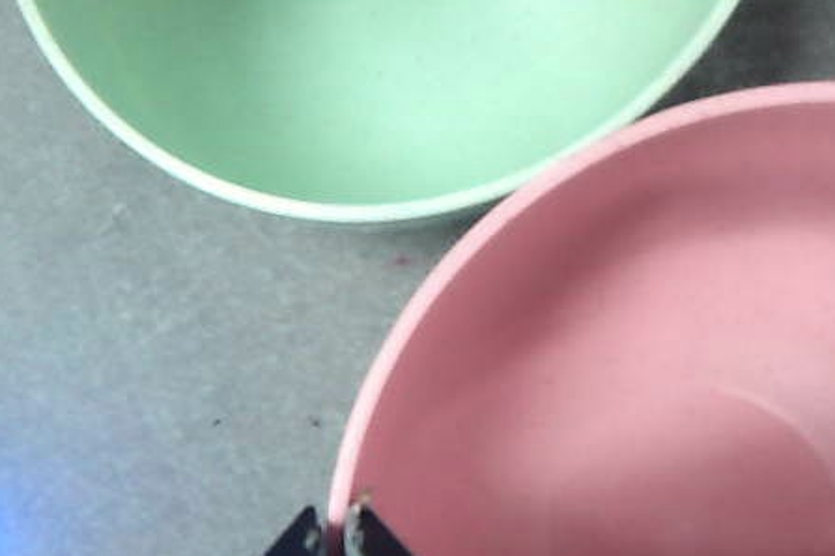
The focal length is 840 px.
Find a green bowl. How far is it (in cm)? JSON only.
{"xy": [352, 71], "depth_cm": 21.1}
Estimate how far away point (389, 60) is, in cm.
21.1
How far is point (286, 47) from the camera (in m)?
0.21
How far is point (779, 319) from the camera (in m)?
0.16
